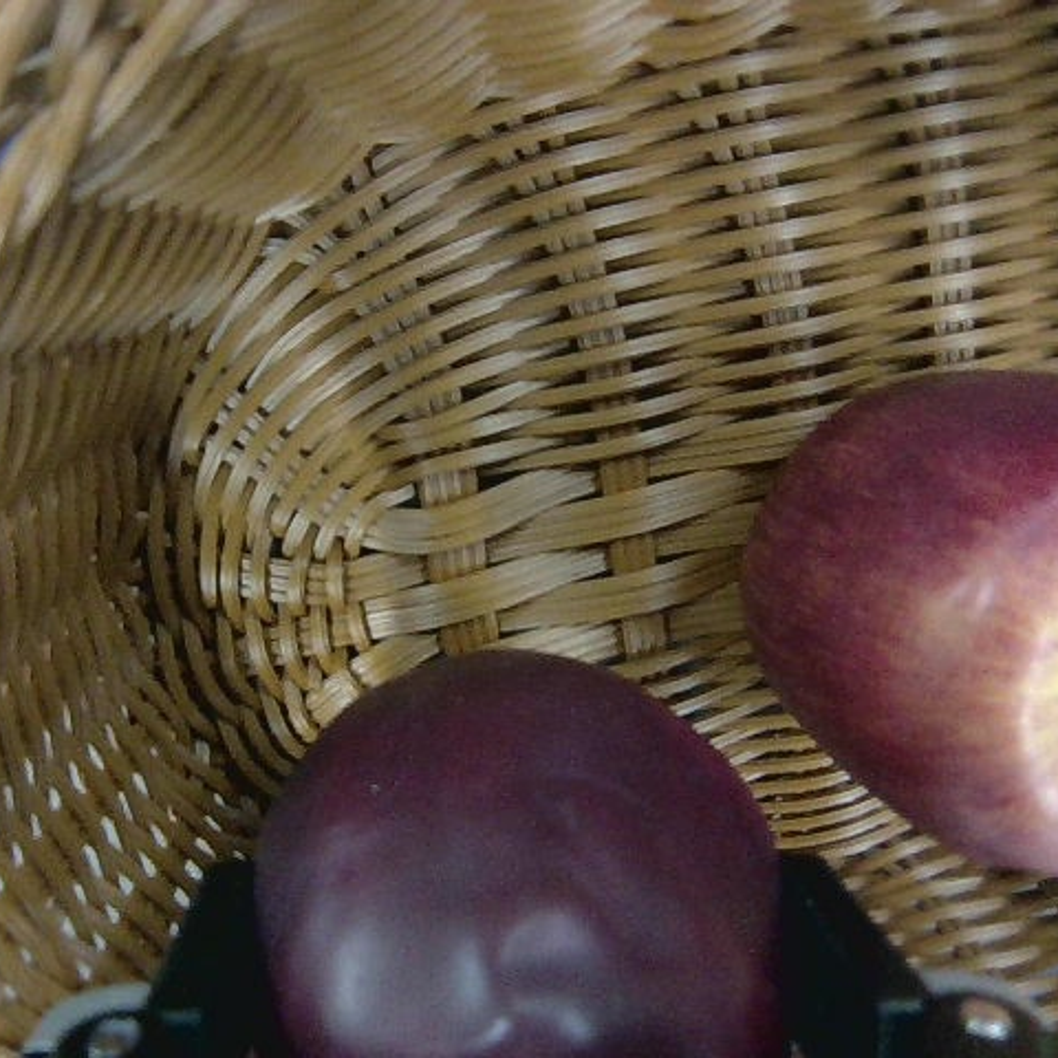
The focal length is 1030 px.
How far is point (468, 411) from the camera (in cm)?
18.3
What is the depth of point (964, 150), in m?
0.181
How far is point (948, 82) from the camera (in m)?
0.177
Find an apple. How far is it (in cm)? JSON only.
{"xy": [937, 578], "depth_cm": 14.0}
